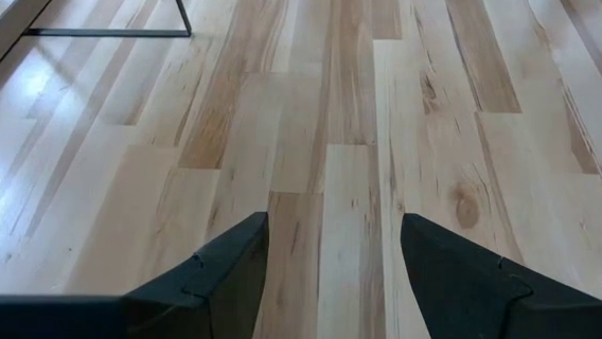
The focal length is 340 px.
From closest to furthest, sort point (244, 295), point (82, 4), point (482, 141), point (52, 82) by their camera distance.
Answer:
point (244, 295) < point (482, 141) < point (52, 82) < point (82, 4)

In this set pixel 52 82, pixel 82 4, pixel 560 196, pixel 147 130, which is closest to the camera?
pixel 560 196

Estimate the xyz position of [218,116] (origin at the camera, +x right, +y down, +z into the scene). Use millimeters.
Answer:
(-76, -50, 322)

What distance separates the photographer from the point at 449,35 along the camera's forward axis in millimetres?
367

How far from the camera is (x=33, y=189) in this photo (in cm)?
28.9

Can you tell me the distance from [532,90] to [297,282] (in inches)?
11.10

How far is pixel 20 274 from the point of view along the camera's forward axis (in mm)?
249

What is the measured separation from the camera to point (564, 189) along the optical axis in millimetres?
260

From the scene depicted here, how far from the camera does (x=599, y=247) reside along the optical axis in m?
0.23

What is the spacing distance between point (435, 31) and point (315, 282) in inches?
11.82

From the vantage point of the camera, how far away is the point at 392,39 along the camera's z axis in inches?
14.47

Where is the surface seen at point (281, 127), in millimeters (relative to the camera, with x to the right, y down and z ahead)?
(-17, -38, 310)

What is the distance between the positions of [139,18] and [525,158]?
0.44m

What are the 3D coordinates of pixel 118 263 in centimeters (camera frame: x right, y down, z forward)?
(-13.2, 6.8, 25.0)

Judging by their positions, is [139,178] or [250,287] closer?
[250,287]

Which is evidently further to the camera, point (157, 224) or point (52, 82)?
point (52, 82)

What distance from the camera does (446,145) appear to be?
28.9cm

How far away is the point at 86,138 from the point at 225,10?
21.7cm

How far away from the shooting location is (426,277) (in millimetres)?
88

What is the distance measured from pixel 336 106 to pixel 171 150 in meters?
0.15

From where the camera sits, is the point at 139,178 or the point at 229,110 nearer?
the point at 139,178

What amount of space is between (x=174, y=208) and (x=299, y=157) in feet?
0.35

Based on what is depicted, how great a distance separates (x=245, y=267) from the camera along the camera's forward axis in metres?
0.07
